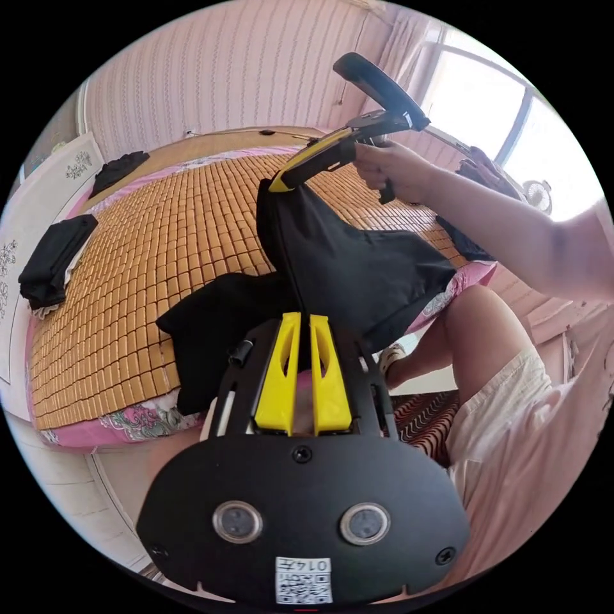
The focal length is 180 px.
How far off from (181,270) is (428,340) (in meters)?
0.755

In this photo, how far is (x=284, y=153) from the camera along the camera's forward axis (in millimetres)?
722

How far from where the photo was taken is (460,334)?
1.288ft

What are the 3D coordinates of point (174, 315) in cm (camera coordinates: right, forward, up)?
(-21.3, 24.0, -0.3)

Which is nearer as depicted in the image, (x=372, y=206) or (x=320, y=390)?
(x=320, y=390)

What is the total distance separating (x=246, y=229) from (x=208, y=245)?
101mm

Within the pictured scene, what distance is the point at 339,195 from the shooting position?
55.1cm

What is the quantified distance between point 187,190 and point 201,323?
57.8 cm

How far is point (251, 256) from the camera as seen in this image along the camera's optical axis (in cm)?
36.2

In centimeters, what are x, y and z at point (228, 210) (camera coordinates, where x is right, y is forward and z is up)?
(-22.8, 43.3, 29.2)

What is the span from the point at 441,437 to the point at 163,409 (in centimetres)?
50.9

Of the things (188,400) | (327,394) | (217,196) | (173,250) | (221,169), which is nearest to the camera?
(327,394)

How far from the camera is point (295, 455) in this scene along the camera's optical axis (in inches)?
1.83

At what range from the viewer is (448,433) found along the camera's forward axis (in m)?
0.247

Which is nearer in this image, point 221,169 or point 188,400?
point 188,400

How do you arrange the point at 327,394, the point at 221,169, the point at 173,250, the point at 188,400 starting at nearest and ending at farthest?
the point at 327,394 < the point at 188,400 < the point at 173,250 < the point at 221,169

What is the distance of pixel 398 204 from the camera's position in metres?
0.607

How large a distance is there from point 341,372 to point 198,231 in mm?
485

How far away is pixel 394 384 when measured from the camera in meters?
0.757

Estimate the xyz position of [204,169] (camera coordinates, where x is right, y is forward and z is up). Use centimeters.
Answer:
(-47.0, 57.1, 65.1)

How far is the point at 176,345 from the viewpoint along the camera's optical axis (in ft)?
0.812

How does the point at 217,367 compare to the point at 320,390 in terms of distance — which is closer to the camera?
the point at 320,390
